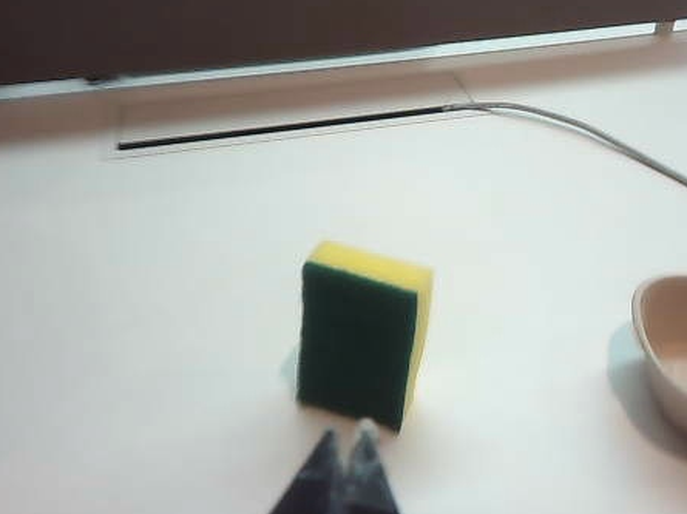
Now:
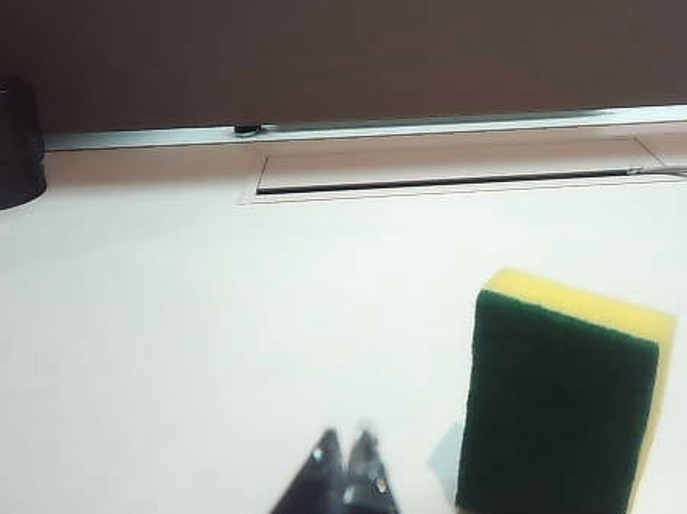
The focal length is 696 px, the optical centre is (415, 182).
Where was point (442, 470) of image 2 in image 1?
[287, 376]
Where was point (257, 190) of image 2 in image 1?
[117, 145]
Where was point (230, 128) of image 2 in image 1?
[81, 79]
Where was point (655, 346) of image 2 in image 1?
[415, 295]
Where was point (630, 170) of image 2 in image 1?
[445, 107]
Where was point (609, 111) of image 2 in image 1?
[434, 45]
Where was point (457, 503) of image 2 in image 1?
[299, 398]
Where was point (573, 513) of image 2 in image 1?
[374, 397]
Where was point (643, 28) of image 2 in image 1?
out of view
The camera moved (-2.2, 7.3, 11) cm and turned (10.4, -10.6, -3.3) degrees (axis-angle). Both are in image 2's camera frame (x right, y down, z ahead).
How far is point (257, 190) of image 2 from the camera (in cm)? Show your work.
In image 1: (117, 145)
Lens distortion: small
Without the rotation = (117, 145) rotated by (-10.4, 10.6, 3.3) degrees = (258, 258)
Parallax in y = 258 − 190 = 68 px
Pixels from centre = 258 − 182 = 76 px
Depth = (focal length × move down − pixels from centre × move ahead) ÷ parallax = (696 × 7.3 − 76 × 11) ÷ 68 = (5080.8 − 836) ÷ 68 = 4244.8 ÷ 68 = 62.4 cm
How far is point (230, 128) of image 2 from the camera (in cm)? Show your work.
In image 1: (81, 79)
Lens distortion: small
Without the rotation = (81, 79) rotated by (-10.4, 10.6, 3.3) degrees = (233, 195)
Parallax in y = 195 − 128 = 67 px
Pixels from centre = 195 − 182 = 13 px
Depth = (focal length × move down − pixels from centre × move ahead) ÷ parallax = (696 × 7.3 − 13 × 11) ÷ 67 = (5080.8 − 143) ÷ 67 = 4937.8 ÷ 67 = 73.7 cm
